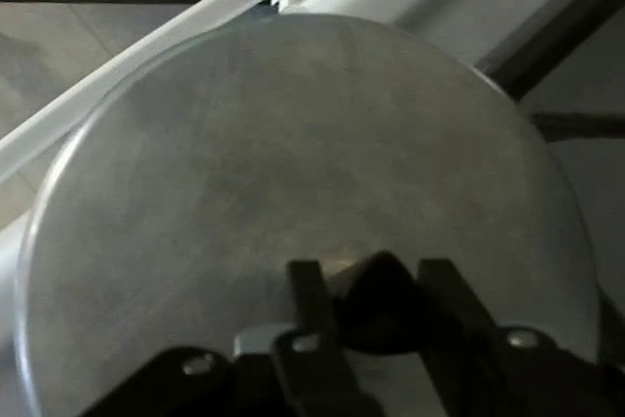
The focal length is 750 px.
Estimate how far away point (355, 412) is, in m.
0.10
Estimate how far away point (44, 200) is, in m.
0.18
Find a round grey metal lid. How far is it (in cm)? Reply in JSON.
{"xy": [301, 143], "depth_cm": 18.8}
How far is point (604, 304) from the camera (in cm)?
24.7
